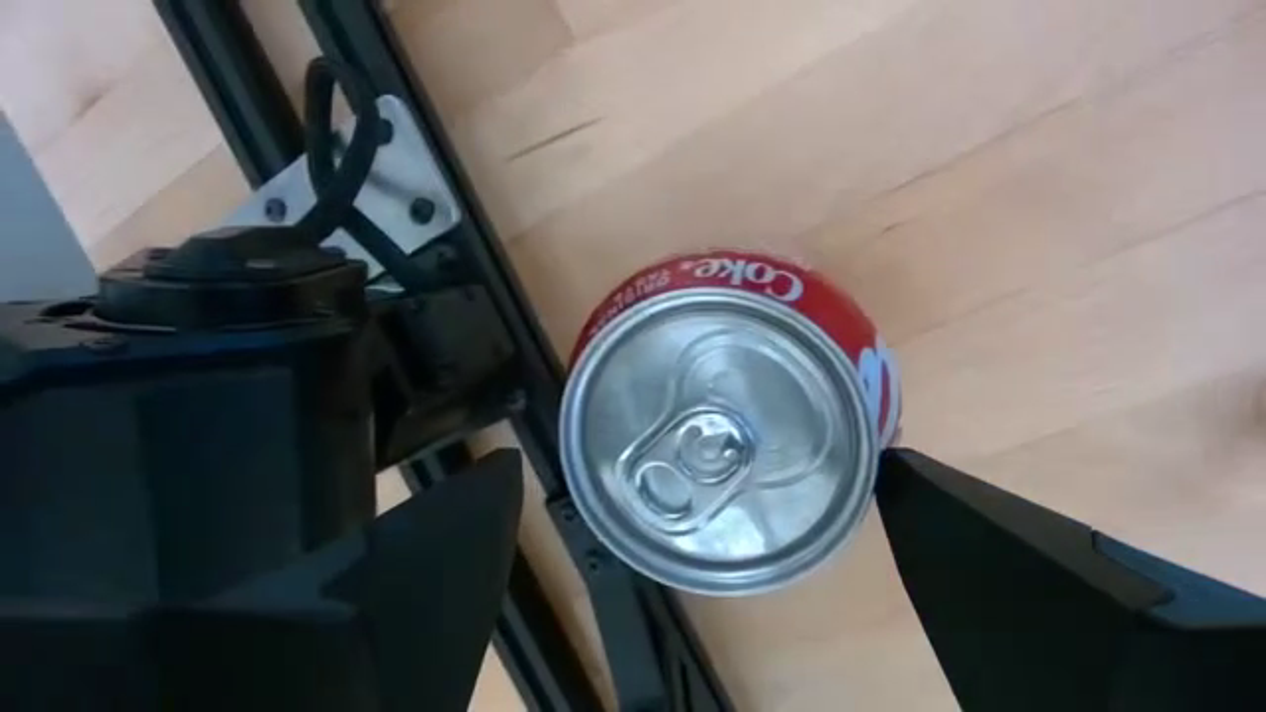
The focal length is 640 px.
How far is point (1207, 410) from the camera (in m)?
0.199
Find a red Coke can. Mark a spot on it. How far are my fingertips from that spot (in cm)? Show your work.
Where the fingertips would meet: at (698, 475), depth ≈ 11.0 cm
Red Coke can: at (723, 428), depth ≈ 10.9 cm
Ahead = object depth - fingertip depth = 10.9 - 11.0 = -0.1 cm
Right of the fingertips ≈ 0.4 cm
Down from the fingertips ≈ -0.8 cm
Distance = sqrt(ahead^2 + right^2 + down^2) = sqrt((-0.1)^2 + 0.4^2 + (-0.8)^2) = 0.9 cm
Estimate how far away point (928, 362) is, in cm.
21.9
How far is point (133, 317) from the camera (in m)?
0.117
